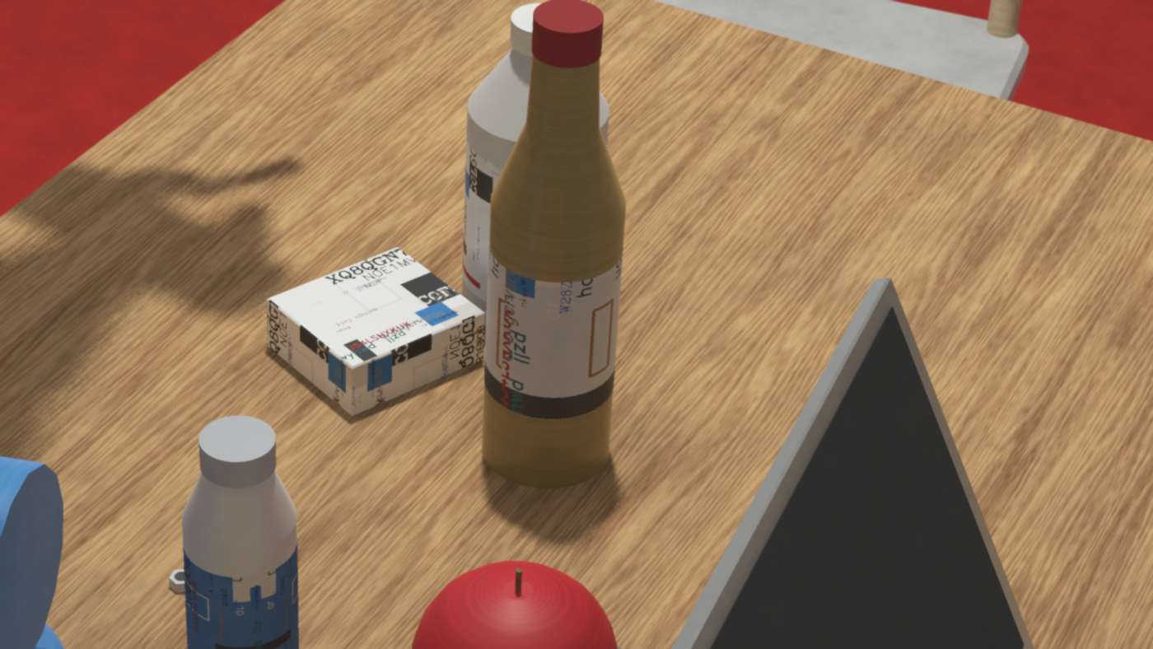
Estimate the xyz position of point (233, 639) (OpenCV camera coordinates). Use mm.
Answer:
(-138, 127, 1104)

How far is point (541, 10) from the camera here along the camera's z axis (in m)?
1.159

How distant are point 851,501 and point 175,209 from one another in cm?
53.2

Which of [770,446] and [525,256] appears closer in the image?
[525,256]

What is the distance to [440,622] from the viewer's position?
1085 mm

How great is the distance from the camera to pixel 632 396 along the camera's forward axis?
132.6 centimetres

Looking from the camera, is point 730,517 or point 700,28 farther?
point 700,28

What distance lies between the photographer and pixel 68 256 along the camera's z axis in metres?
1.401

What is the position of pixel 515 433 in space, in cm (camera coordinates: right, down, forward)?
(-2.8, 5.0, 125.0)

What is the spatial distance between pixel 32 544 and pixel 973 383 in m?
0.505

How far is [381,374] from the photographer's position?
4.266 feet

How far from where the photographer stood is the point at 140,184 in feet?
4.792

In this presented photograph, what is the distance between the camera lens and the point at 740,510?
4.126 ft

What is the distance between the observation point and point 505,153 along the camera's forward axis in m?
1.305

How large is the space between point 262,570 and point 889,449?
25.2cm

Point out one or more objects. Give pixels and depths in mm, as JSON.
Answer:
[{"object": "bottle", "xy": [554, 268], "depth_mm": 1194}]

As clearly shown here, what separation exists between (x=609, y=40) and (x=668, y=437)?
38.5 cm

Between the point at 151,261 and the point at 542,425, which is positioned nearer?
the point at 542,425
